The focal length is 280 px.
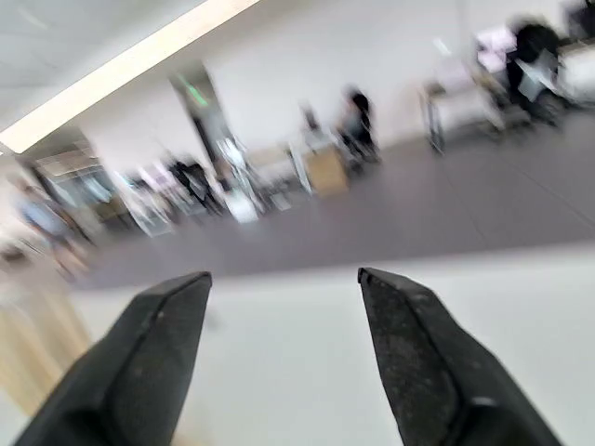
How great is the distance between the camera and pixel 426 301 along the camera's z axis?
0.068 meters

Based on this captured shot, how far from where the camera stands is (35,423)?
0.049 metres

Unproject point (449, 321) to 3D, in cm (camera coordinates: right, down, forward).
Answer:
(3.5, 1.7, 6.3)

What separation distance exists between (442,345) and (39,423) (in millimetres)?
78

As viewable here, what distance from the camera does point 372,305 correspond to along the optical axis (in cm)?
9.1

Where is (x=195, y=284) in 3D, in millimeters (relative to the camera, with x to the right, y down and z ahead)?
(-31, 12, 89)

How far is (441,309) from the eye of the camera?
0.066 metres

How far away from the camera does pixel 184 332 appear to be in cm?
7.9

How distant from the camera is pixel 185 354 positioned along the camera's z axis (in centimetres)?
7.9

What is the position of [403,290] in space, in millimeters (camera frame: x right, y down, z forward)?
(28, 11, 72)

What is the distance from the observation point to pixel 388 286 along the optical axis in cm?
7.8

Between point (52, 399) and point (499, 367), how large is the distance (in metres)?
0.087

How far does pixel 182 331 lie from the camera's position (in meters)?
0.078

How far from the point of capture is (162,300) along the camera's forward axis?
7.0 centimetres
